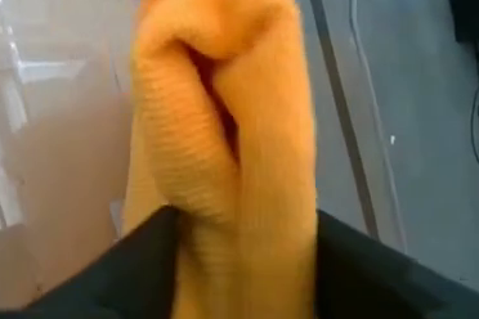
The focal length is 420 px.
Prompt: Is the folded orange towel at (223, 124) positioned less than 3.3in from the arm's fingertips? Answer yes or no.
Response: Yes.

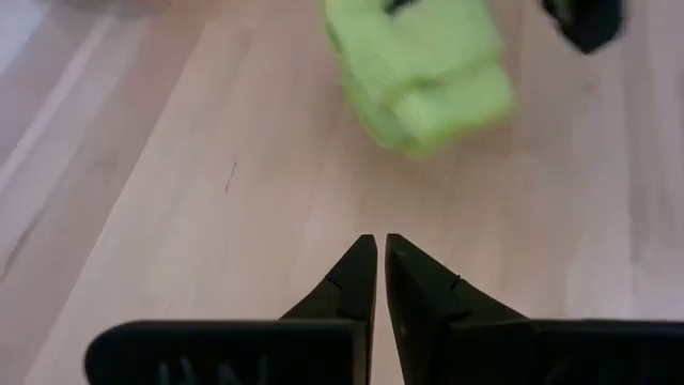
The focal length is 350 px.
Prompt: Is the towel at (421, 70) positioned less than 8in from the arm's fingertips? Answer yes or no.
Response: Yes.

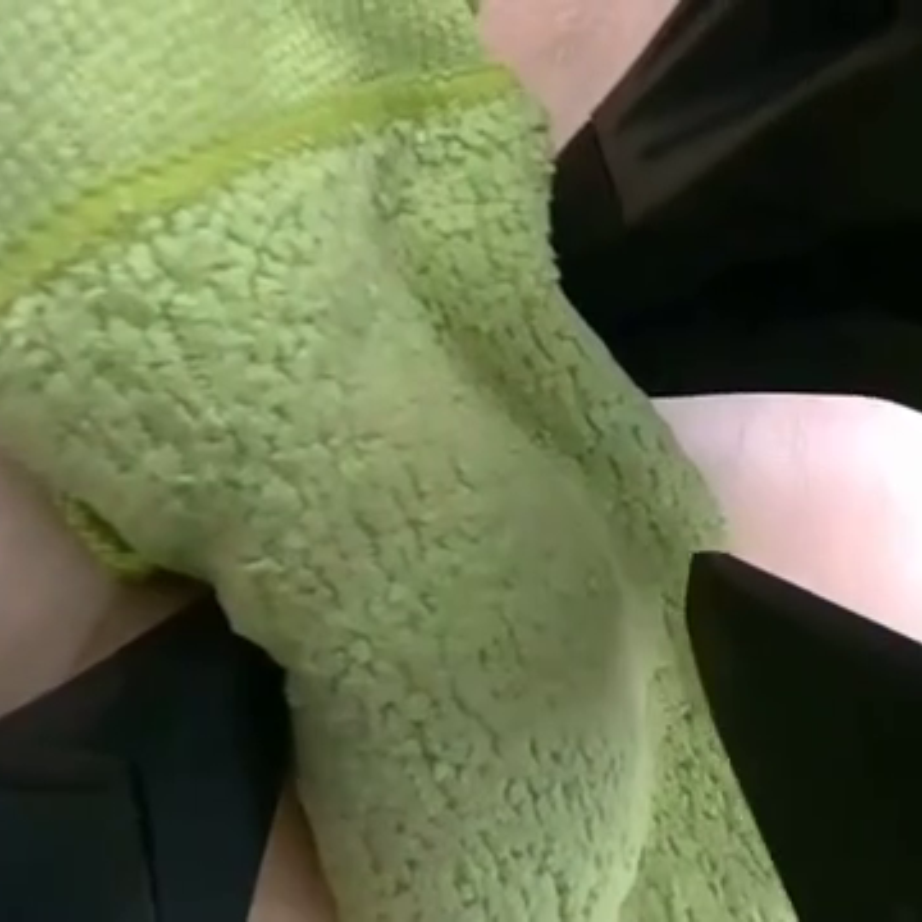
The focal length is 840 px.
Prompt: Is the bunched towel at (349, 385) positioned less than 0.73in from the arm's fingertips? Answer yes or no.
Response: No.

